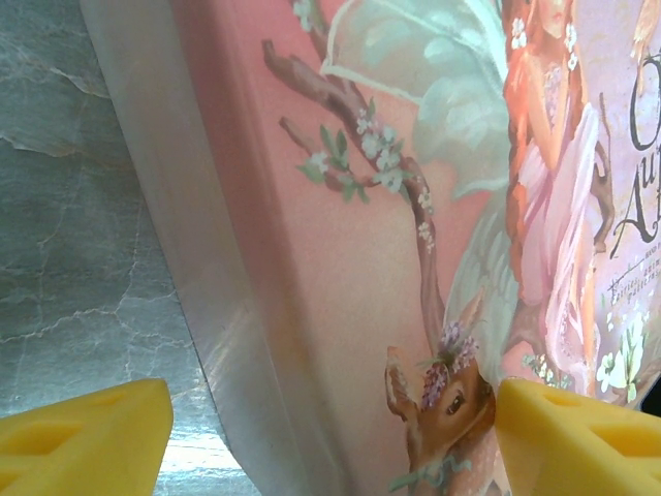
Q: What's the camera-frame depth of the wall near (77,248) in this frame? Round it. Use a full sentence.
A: The wall near (77,248) appears at a camera distance of 0.11 metres.
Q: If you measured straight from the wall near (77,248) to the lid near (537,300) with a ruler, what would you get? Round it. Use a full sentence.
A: Measured in 3D, the distance from the wall near (77,248) to the lid near (537,300) is 0.12 metres.
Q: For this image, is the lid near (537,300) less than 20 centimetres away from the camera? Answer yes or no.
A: yes
